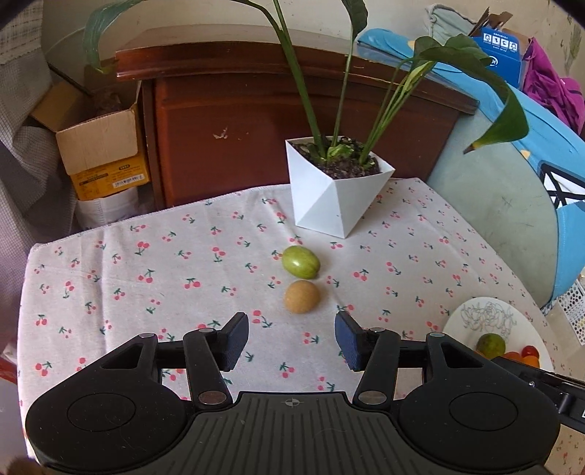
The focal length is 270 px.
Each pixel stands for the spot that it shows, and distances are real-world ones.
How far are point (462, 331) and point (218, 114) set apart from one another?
310 mm

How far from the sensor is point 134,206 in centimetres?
39.3

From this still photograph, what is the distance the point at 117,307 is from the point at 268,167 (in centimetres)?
21.5

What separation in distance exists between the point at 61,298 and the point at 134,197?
255mm

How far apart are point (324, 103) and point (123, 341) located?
0.956ft

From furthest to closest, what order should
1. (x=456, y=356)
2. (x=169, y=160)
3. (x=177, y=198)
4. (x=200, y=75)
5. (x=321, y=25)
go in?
(x=321, y=25) → (x=177, y=198) → (x=169, y=160) → (x=200, y=75) → (x=456, y=356)

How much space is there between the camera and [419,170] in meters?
0.42

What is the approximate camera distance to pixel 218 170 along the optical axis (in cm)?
27.6

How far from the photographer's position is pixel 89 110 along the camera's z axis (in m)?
0.37

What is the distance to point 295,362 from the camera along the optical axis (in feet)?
0.64

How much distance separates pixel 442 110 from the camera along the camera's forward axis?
0.33 meters

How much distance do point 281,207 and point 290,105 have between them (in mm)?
117

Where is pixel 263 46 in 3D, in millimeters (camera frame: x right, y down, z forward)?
(-25, -167, 175)

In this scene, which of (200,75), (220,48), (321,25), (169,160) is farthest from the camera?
(321,25)

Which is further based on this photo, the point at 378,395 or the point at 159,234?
the point at 159,234

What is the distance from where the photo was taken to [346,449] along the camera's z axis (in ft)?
0.14

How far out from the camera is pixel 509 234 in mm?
336

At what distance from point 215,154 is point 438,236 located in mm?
291

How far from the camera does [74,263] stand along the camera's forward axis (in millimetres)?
201

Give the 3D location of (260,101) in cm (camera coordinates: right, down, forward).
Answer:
(-3.2, -14.5, 23.1)

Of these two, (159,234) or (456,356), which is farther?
(159,234)

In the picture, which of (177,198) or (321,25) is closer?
(177,198)

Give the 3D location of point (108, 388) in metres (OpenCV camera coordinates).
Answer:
(-0.051, 0.037, 0.055)
